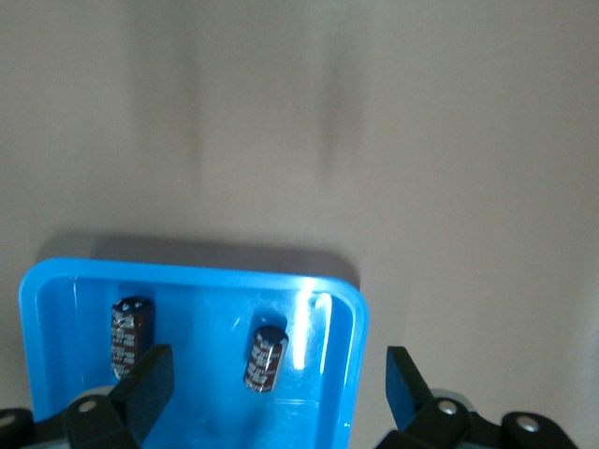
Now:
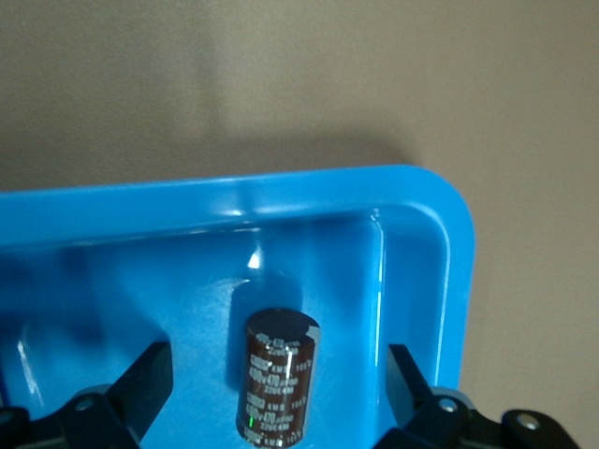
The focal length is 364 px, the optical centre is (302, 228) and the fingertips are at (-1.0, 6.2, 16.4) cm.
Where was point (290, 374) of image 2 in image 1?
[269, 358]
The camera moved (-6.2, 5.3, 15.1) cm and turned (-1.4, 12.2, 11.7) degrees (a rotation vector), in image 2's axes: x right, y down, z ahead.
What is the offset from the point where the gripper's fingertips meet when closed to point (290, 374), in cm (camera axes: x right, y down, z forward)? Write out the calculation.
In image 1: (269, 358)
Lens distortion: small
With the camera's turn undone = (269, 358) rotated by (1.4, -12.2, -11.7) degrees = (217, 365)
Disparity in x = 217 - 290 = -73 px
Pixels from centre = 217 - 302 = -85 px
Depth = (focal length × move right - pixels from centre × move ahead) / disparity = (364 × (-6.2) - (-85) × 15.1) / (-73) = (-2256.8 - (-1283.5)) / (-73) = -973.3 / (-73) = 13.3 cm
Right of the camera = (x - centre x) × depth / focal length = (290 - 302) × 13.3 / 364 = -0.4 cm
Down from the camera = (y - centre y) × depth / focal length = (374 - 228) × 13.3 / 364 = 5.3 cm
From the fingertips = (right, down, depth) - fingertips = (-0.4, 5.3, 13.3) - (-1.0, 6.2, 16.4) = (0.6, -0.9, -3.1) cm
If I closed now, would that point be between the fingertips? maybe
